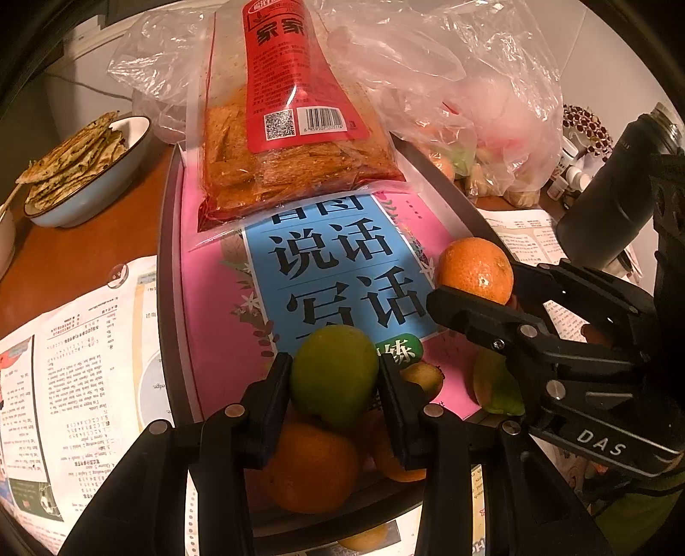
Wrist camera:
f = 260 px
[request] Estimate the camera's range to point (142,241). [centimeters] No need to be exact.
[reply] 17 centimeters
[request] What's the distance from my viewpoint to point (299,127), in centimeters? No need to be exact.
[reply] 15 centimeters
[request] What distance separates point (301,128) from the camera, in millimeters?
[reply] 156 millimeters
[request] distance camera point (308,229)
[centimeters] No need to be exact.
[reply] 19 centimeters
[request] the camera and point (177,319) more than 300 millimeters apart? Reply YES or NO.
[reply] NO
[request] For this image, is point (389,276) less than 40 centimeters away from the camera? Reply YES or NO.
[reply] YES
